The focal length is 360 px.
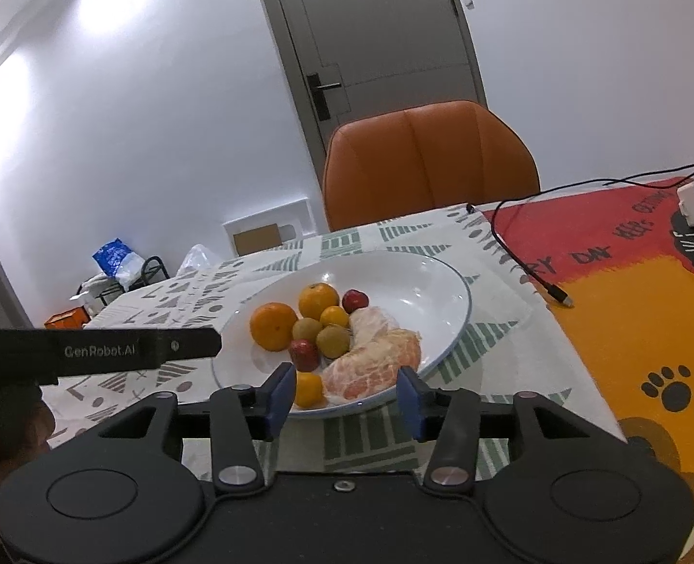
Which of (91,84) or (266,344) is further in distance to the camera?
(91,84)

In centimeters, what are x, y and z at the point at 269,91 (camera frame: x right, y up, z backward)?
(-36.2, 89.2, -149.2)

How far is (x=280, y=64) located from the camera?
1.433m

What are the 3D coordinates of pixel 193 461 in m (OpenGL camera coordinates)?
(-0.109, -0.128, -0.217)

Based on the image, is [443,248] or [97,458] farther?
[443,248]

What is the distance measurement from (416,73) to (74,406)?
1704 mm

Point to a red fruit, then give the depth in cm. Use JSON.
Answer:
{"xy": [355, 300], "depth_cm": 31.5}

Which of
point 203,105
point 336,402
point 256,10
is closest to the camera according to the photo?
point 336,402

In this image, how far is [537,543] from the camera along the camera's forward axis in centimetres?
3.6

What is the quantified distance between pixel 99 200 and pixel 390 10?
6.092 ft

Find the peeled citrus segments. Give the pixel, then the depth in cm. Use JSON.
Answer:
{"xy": [373, 360], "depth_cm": 22.2}

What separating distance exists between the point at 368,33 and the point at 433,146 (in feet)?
3.406

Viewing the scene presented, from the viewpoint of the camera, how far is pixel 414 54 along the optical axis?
4.600 feet

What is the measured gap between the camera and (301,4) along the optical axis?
4.248 ft

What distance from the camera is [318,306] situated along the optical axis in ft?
1.028

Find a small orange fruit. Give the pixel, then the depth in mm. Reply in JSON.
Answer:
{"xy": [309, 389], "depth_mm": 224}

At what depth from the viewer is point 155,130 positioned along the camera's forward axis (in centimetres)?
155.7

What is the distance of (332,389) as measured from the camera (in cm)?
22.1

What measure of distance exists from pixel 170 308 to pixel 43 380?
1.319 ft

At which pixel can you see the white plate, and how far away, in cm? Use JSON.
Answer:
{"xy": [455, 285], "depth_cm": 26.9}

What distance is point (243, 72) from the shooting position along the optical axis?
144.7cm
